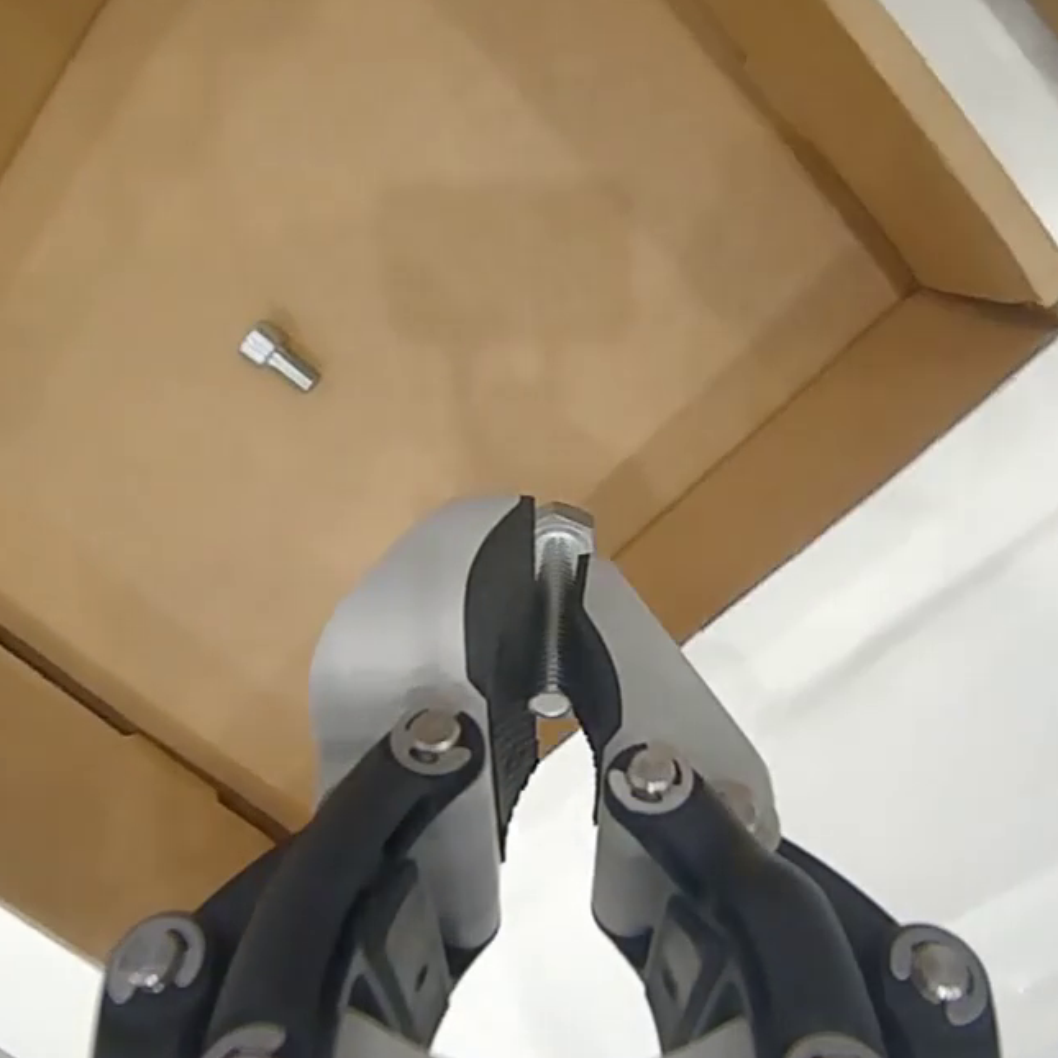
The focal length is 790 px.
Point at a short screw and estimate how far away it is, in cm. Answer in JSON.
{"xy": [279, 355], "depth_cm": 22.1}
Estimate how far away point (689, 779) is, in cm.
8.9
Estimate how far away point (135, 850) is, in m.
0.26
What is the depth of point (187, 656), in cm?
27.3
